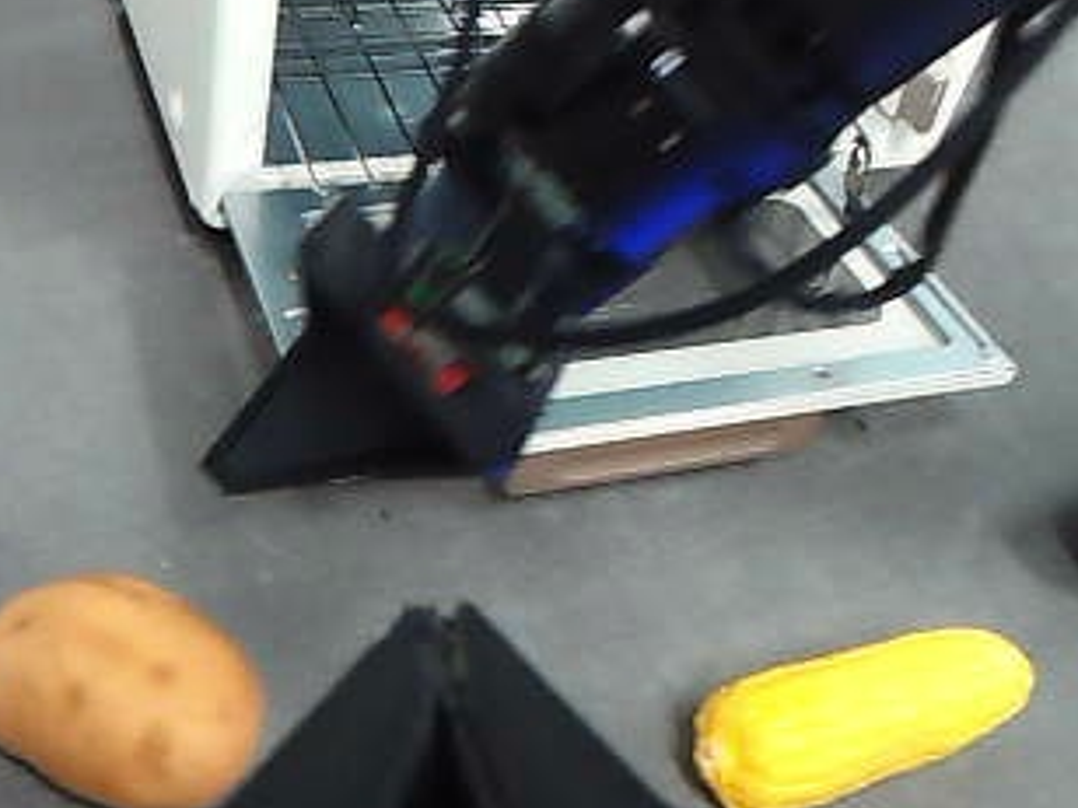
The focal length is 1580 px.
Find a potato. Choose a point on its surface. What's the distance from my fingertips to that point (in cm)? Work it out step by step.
Where the fingertips would meet: pixel (451, 719), depth ≈ 12.3 cm
Potato: pixel (106, 683), depth ≈ 46.1 cm
Ahead = object depth - fingertip depth = 46.1 - 12.3 = 33.8 cm
Right of the fingertips ≈ -9.7 cm
Down from the fingertips ≈ 7.1 cm
Total distance = sqrt(ahead^2 + right^2 + down^2) = sqrt(33.8^2 + (-9.7)^2 + 7.1^2) = 35.9 cm
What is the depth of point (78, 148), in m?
0.717
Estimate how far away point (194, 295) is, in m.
0.661
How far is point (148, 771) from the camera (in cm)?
46.1
